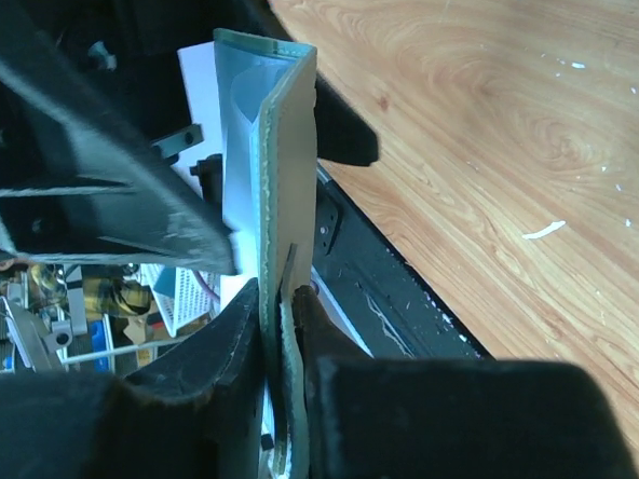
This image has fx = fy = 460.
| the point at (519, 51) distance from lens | 12.7 in |
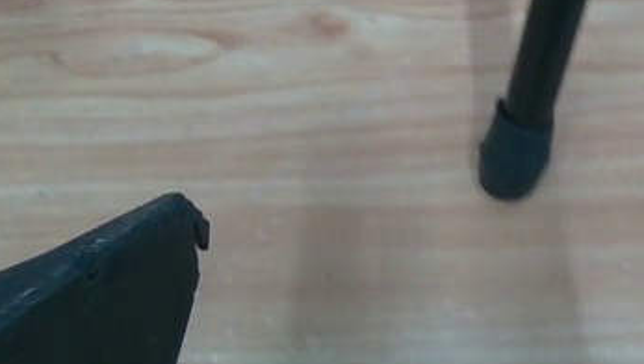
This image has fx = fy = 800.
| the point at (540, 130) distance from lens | 7.6 in |
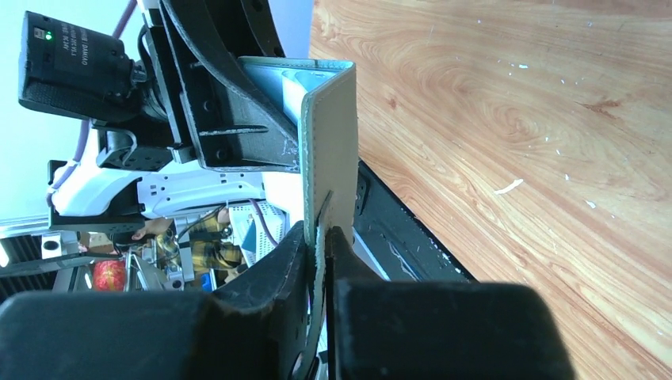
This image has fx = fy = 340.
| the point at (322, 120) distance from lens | 4.8 in |
